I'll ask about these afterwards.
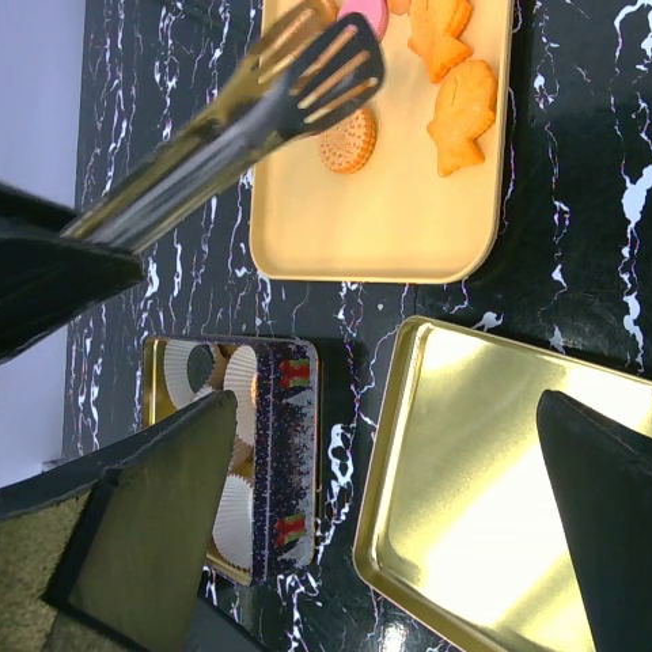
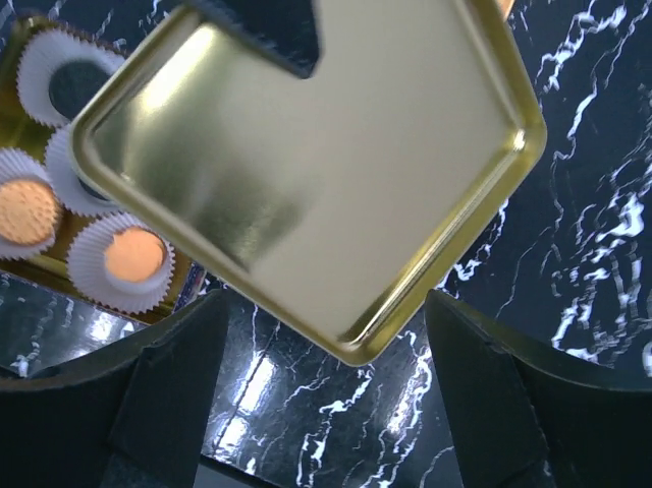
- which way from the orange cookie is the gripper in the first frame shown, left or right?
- left
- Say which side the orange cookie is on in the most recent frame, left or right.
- left
